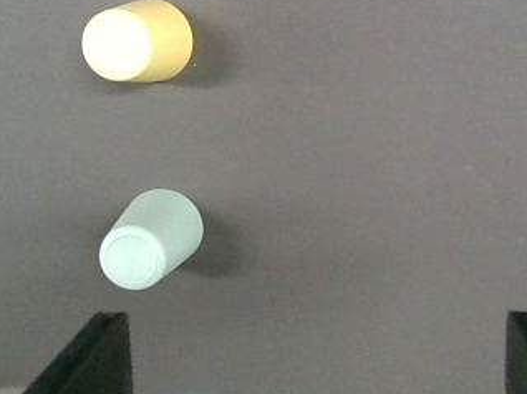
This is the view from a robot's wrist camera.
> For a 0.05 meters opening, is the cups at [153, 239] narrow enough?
no
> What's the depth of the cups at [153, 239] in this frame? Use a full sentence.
The camera sees the cups at [153, 239] at a depth of 52.6 centimeters.
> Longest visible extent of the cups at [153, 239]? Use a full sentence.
At its longest, the cups at [153, 239] measures roughly 10.3 centimeters.
